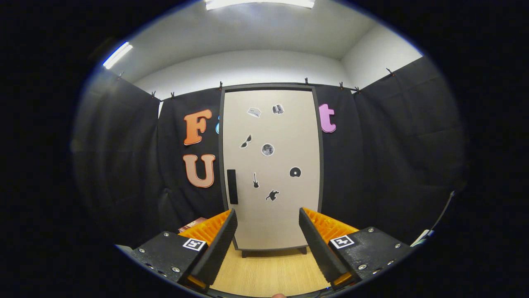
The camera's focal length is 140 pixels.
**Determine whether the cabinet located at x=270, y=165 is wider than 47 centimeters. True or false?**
False

